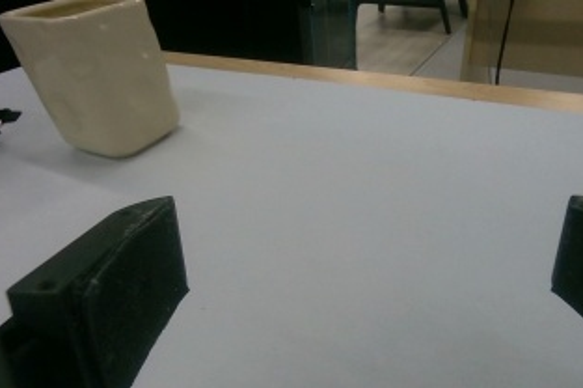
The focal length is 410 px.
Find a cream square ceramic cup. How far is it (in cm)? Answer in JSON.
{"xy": [84, 41], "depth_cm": 27.8}
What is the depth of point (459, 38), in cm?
295.1
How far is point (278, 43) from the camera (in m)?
1.554
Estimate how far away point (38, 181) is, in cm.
31.9
